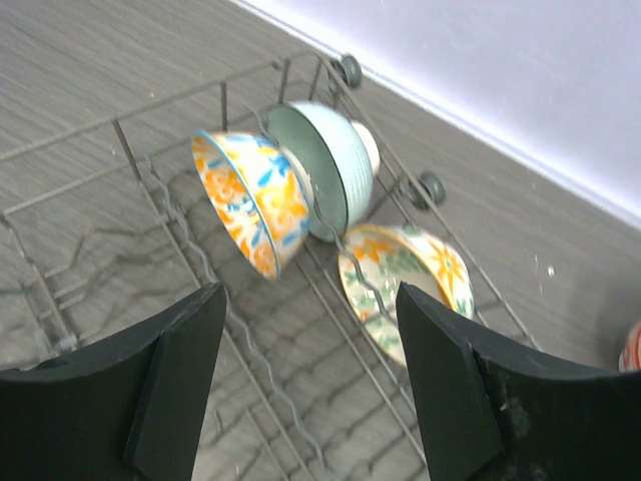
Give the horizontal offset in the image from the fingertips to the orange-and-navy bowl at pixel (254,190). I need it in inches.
1.3 inches to the left
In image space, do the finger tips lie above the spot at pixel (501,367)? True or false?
true
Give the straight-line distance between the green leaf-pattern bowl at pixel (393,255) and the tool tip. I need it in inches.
7.4 inches
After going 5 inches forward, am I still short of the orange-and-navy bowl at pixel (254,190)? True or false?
false
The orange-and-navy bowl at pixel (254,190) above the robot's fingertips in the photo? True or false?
true
